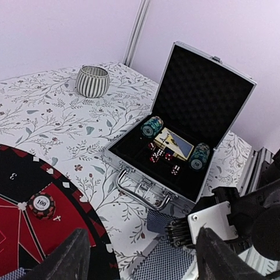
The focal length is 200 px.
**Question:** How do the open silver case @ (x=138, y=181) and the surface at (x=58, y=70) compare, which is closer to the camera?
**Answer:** open silver case @ (x=138, y=181)

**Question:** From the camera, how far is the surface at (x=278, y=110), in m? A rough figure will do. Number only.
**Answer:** 0.60

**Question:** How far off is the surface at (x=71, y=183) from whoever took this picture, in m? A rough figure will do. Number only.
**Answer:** 0.33

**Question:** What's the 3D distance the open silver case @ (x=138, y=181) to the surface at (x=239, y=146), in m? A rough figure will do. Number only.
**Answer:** 0.43

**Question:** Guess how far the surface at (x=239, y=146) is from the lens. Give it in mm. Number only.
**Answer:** 627

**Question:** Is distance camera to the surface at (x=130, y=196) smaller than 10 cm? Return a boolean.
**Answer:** false

